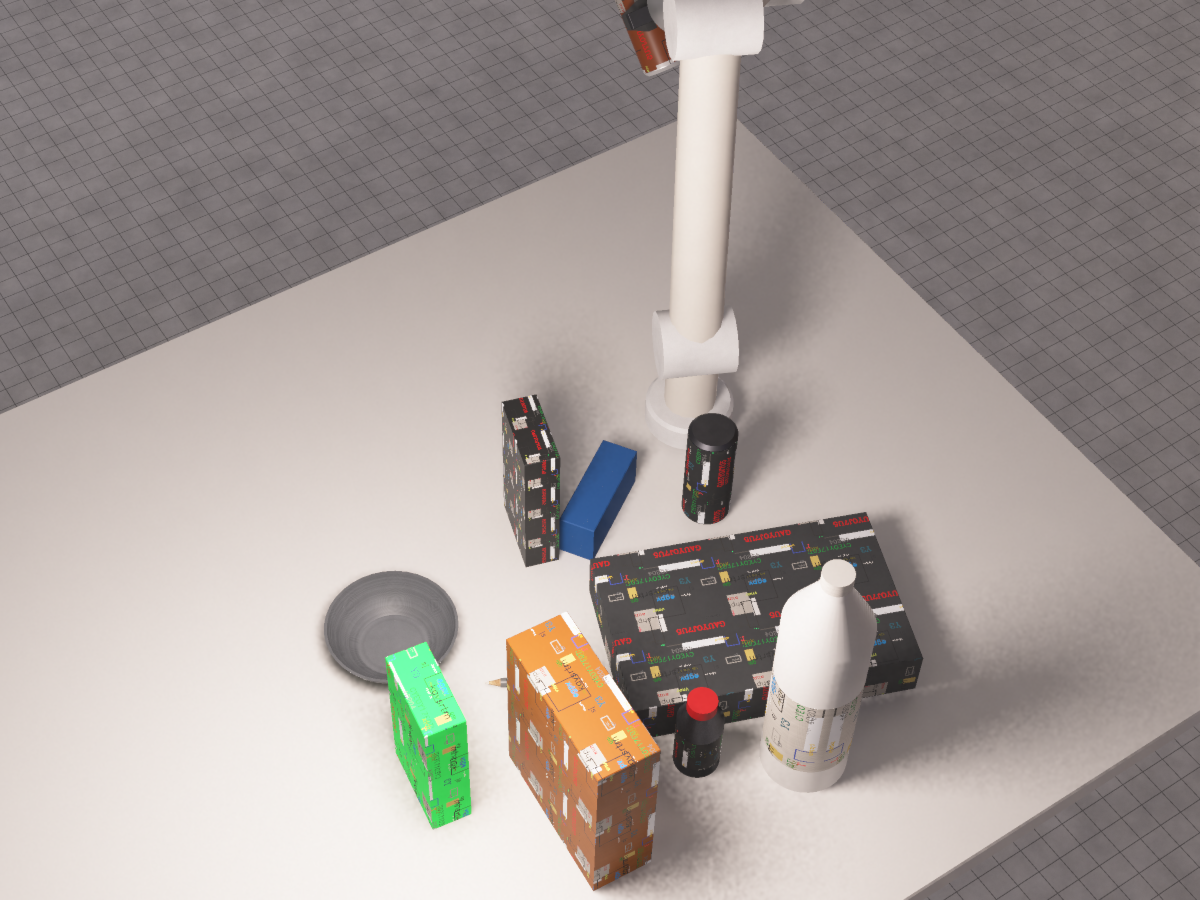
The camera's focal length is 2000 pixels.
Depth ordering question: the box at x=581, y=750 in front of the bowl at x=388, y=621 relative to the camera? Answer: Yes
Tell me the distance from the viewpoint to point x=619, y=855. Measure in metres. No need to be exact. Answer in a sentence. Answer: The depth is 1.9 meters.
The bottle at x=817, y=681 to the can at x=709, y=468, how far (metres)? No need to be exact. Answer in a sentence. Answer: It comes to 0.4 meters.
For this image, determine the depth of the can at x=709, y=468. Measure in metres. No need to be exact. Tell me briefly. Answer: Depth: 2.1 meters.
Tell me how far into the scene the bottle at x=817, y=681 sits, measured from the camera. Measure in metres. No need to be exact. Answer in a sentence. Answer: Its depth is about 1.8 meters.
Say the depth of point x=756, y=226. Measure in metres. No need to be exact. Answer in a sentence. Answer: Point x=756, y=226 sits about 2.5 meters away.
